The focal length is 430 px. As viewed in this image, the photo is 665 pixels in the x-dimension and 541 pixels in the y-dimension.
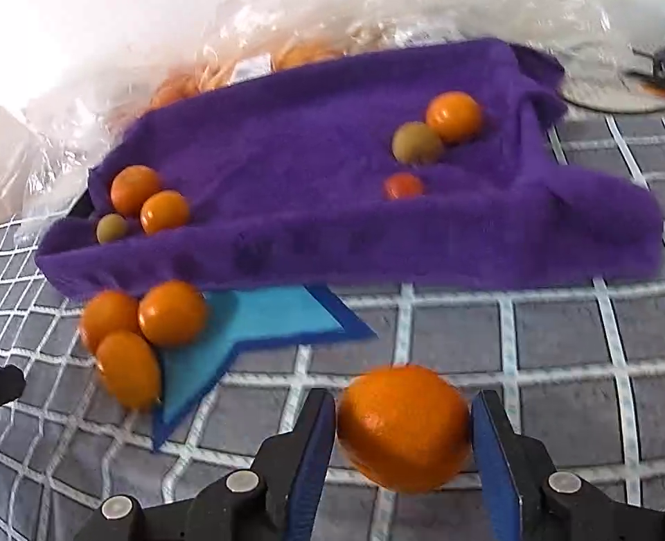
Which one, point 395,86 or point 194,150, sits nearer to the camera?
point 395,86

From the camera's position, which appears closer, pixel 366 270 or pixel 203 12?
pixel 366 270

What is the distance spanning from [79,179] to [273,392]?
14.15 inches

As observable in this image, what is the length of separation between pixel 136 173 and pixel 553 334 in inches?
11.52

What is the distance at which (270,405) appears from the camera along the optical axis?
16.8 cm

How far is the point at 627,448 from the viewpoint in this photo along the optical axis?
10.9 cm

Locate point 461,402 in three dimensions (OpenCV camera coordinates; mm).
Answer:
(36, 38, 115)

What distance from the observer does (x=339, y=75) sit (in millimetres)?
325

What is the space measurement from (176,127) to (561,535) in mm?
408

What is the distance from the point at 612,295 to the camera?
0.150 m

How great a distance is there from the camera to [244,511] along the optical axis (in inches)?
2.78

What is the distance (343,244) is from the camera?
186 mm

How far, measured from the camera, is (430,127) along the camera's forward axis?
8.98 inches

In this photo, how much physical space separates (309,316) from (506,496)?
0.436ft

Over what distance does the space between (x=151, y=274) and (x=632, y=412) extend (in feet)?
0.781

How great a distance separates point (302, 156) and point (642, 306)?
0.743 ft

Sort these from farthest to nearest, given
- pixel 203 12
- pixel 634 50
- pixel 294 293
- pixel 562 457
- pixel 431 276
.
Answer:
pixel 203 12
pixel 634 50
pixel 294 293
pixel 431 276
pixel 562 457

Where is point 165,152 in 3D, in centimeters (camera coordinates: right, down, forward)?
(-15.6, -10.8, 36.3)

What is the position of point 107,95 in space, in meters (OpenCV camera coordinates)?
(-0.264, -0.199, 0.412)

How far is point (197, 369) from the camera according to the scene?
0.634 ft

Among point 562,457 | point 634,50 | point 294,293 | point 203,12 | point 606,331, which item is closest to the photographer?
point 562,457

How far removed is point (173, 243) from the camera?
0.683 ft

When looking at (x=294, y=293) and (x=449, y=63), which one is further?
(x=449, y=63)
